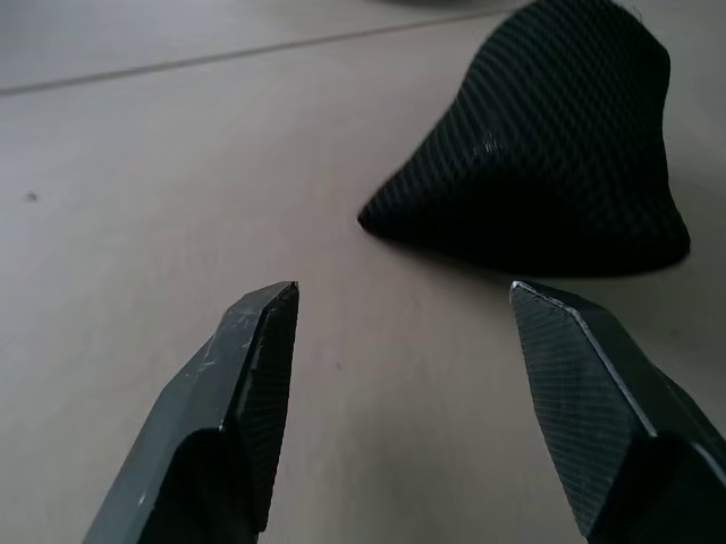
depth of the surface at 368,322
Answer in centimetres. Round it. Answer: 14cm.
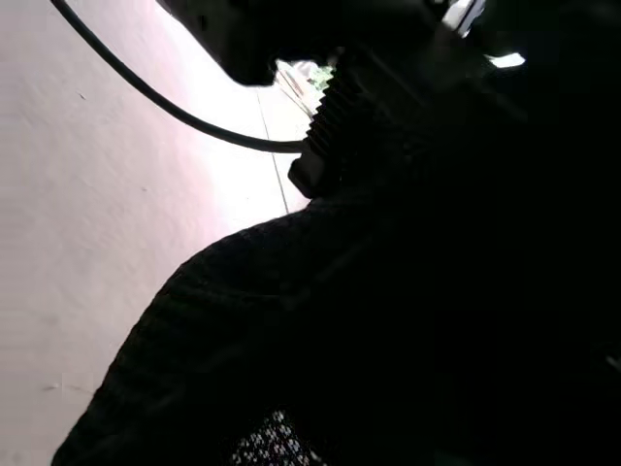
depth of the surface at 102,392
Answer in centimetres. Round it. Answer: 7cm.
